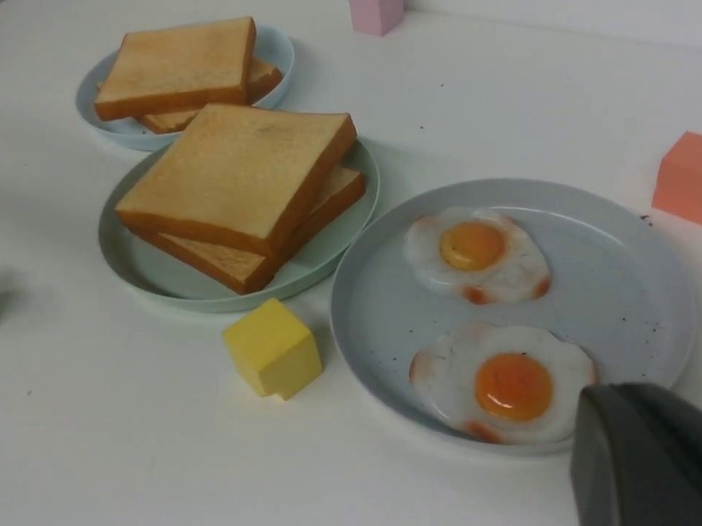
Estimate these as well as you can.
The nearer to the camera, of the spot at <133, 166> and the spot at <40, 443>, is the spot at <40, 443>.
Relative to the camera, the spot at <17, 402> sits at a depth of 37.4 cm.
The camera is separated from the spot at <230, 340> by 33.6 cm.
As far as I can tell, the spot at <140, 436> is 34.6 cm from the camera.
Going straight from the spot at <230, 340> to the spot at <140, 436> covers 7.2 cm.
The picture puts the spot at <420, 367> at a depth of 34.3 cm.
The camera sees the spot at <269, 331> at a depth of 33.6 cm.
